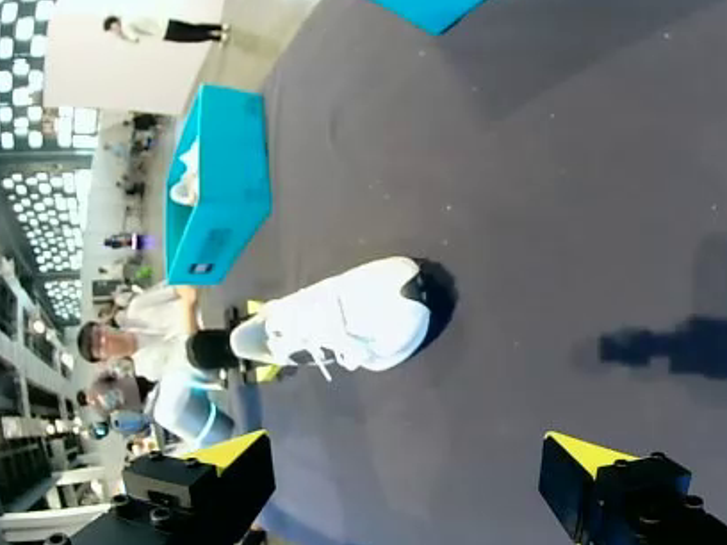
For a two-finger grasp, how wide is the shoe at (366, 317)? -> 9 centimetres
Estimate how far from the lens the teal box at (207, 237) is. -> 63 centimetres
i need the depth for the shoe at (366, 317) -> 34 centimetres
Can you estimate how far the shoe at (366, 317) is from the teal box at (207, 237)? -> 47 centimetres
